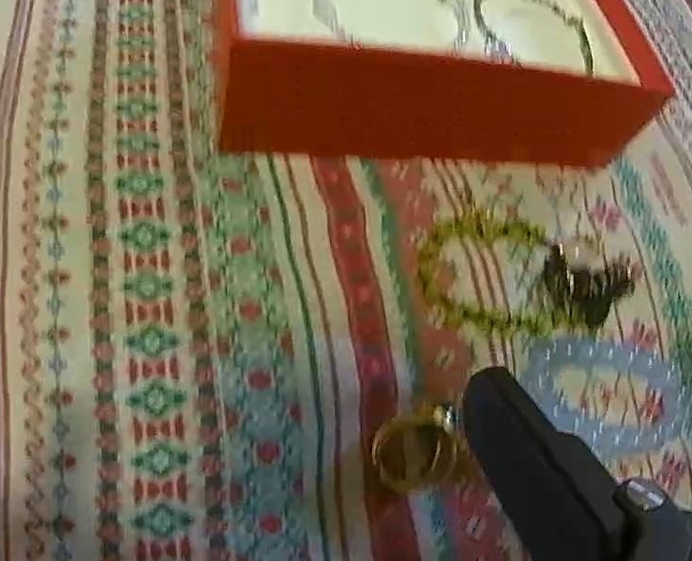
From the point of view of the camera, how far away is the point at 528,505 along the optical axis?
0.295 ft

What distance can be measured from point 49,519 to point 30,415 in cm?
3.2

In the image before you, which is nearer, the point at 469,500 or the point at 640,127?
the point at 469,500

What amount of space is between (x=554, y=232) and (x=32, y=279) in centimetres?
19.1

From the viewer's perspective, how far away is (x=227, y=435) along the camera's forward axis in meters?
0.161

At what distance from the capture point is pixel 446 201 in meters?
0.213

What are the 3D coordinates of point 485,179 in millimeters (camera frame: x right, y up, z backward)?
(56, 38, -222)

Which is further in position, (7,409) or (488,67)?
(488,67)

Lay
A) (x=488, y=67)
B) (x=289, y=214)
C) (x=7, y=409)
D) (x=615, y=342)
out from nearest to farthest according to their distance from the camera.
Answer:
(x=7, y=409)
(x=488, y=67)
(x=289, y=214)
(x=615, y=342)

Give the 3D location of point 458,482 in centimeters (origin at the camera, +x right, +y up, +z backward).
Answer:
(3.8, -6.5, -17.7)

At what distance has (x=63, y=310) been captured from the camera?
15.9 centimetres

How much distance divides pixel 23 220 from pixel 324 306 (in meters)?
0.101

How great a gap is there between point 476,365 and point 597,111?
10.7cm

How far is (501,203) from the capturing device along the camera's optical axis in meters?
0.218

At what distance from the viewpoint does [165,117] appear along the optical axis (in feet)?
0.636

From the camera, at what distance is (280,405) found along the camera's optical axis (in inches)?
6.66

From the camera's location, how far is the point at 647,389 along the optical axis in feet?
0.690

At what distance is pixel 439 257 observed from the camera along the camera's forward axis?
0.203m

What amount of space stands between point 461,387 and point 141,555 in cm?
11.2

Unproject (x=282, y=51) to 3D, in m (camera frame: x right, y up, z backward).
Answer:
(-0.016, 0.064, -0.153)

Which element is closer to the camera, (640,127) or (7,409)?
(7,409)

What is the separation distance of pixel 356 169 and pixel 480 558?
142mm

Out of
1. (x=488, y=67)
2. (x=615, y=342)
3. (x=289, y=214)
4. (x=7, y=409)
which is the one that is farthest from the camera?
(x=615, y=342)
